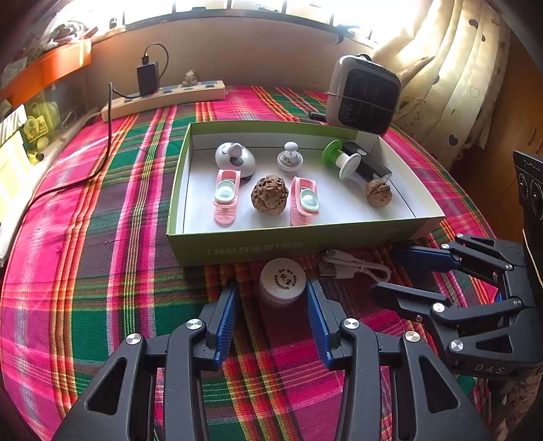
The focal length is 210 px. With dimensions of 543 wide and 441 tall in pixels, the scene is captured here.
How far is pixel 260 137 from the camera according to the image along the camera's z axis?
214 mm

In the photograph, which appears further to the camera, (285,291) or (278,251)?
(278,251)

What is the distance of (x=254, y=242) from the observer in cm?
11.8

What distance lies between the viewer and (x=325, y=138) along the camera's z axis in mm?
228

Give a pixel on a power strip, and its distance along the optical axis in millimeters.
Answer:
(163,98), 287 millimeters

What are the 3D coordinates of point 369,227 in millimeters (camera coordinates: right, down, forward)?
(67, -2, 131)

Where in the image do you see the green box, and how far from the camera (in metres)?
(298, 239), 0.124 metres

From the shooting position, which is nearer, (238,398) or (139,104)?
(238,398)

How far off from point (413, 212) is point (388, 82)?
204 mm

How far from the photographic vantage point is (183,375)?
1.97 inches

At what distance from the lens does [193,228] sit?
0.14 m

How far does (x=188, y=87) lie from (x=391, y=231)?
16.27 inches

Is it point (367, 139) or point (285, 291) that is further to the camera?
point (367, 139)

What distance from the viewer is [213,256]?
0.404 feet

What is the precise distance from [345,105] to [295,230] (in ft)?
0.82

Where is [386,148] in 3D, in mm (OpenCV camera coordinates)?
(147, -106, 225)

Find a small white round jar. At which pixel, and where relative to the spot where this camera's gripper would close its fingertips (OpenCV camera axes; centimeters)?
(282,280), offset (0.6, -0.7, -1.7)

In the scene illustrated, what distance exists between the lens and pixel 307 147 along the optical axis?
0.23 m

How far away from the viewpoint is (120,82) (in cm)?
32.4

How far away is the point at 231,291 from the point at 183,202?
0.281 ft

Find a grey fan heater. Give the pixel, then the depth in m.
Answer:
(364, 94), 0.239 m
